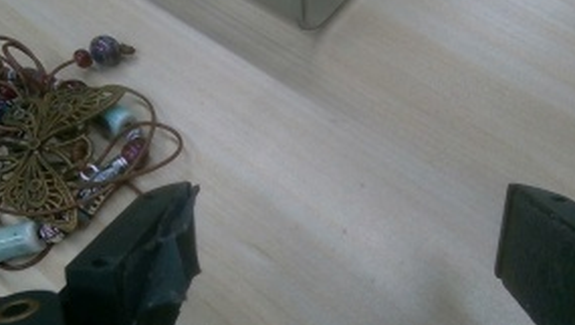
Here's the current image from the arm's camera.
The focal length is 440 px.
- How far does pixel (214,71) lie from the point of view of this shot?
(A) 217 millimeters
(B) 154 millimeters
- (B) 154 millimeters
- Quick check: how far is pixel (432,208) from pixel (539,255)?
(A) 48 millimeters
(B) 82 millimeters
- (A) 48 millimeters
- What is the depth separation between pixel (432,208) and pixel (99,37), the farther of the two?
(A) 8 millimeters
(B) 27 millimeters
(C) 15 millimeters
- (B) 27 millimeters
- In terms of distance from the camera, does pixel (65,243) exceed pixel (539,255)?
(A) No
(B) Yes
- (B) Yes
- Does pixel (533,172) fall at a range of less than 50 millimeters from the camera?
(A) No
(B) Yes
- (A) No
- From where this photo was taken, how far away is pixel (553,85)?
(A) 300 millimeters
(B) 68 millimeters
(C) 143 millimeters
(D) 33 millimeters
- (C) 143 millimeters
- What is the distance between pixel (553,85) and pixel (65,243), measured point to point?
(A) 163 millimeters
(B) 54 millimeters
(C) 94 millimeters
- (A) 163 millimeters
